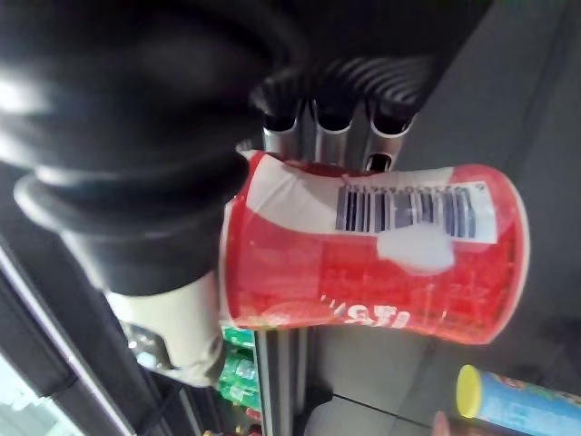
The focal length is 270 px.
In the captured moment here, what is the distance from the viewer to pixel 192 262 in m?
0.064

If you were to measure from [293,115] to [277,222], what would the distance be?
52mm

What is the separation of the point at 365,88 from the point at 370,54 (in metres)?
0.016

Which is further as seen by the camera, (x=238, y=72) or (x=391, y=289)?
(x=391, y=289)

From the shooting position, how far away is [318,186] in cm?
9.0

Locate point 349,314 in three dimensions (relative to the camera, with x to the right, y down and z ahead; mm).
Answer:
(20, 27, 85)

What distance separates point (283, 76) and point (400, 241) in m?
0.056

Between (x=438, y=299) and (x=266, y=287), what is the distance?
0.169ft

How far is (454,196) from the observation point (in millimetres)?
87

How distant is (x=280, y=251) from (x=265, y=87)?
1.89 inches

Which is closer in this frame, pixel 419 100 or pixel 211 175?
pixel 211 175

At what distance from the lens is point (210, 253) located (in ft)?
0.219

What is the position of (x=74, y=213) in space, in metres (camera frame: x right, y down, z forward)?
(-0.036, -0.002, 0.048)

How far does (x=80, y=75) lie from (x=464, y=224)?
96 mm

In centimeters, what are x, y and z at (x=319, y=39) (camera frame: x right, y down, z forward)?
(0.7, -3.7, 5.3)

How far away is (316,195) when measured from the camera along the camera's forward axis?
0.290 ft

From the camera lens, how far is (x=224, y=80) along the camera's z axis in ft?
0.147

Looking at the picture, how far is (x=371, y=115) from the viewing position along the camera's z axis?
0.107 m

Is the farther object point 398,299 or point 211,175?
point 398,299

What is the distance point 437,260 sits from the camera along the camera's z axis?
80 mm

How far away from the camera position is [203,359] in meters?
0.079
